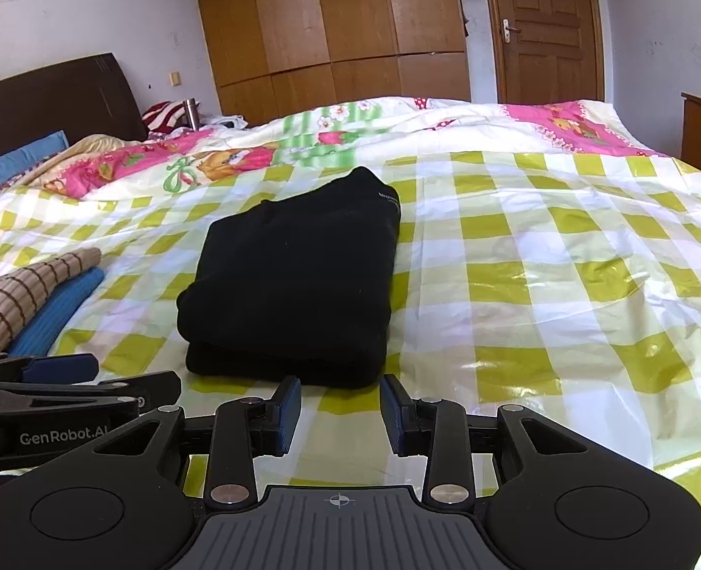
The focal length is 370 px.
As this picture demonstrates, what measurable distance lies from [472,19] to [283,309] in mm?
2762

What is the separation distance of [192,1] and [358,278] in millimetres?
2674

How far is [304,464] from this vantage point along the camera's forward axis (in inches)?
8.28

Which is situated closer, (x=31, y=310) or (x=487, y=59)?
(x=31, y=310)

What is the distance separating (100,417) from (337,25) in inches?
94.63

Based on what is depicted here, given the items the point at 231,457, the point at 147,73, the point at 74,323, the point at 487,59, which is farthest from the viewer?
the point at 487,59

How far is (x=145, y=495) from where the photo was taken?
5.0cm

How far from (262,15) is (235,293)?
242.5 centimetres

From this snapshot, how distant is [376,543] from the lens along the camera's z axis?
0.04m

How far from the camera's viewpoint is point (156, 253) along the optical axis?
0.49m

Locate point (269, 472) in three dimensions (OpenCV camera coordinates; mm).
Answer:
(-50, 116, 207)

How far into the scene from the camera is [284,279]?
286mm

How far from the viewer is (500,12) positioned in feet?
6.48

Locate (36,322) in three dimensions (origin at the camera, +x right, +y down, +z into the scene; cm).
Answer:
(-37.1, 4.1, 32.7)

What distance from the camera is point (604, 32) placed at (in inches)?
70.86

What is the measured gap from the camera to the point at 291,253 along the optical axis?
31.9 centimetres

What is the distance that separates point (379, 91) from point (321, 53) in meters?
0.44

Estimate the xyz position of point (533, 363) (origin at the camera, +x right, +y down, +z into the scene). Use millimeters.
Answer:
(128, 54, 235)

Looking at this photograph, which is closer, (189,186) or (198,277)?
(198,277)

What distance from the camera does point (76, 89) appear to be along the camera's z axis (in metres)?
1.06

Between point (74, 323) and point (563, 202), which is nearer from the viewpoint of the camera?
point (74, 323)

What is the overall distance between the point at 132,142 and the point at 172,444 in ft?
5.32

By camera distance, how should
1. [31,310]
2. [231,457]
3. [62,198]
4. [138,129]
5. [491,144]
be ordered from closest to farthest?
[231,457] < [31,310] < [491,144] < [62,198] < [138,129]
